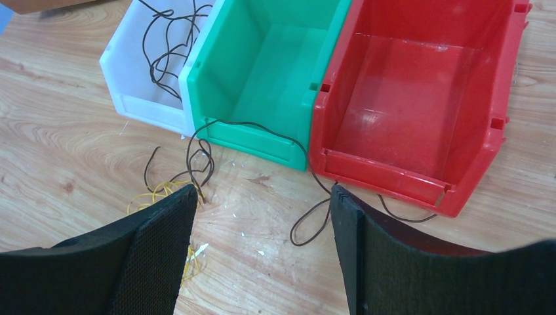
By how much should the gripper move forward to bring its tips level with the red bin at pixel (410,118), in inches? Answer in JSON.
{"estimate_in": 4.7}
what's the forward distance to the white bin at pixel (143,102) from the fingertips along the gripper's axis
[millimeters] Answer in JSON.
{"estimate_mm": 164}
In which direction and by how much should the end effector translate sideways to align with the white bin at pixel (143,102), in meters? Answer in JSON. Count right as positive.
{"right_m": -0.140}
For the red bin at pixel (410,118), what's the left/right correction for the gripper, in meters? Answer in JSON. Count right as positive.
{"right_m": 0.133}
